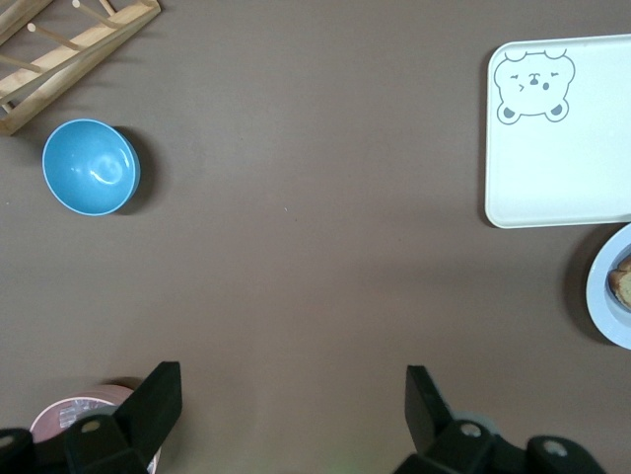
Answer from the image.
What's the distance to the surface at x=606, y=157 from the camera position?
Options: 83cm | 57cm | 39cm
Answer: 57cm
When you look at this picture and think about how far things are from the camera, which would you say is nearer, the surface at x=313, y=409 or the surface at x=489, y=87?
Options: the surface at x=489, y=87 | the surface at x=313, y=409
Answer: the surface at x=489, y=87
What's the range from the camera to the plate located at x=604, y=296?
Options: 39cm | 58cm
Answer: 58cm
